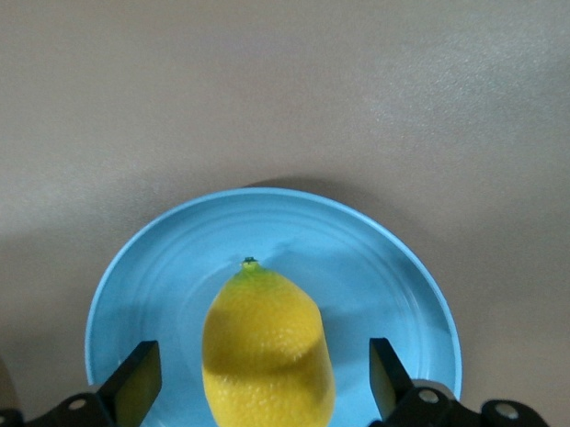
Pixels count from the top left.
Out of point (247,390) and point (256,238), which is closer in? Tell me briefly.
Point (247,390), I think.
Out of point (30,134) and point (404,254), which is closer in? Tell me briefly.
Point (404,254), I think.
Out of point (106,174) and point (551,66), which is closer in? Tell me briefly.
Point (551,66), I think.
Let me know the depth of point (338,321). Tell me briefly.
Approximately 19.4 cm.
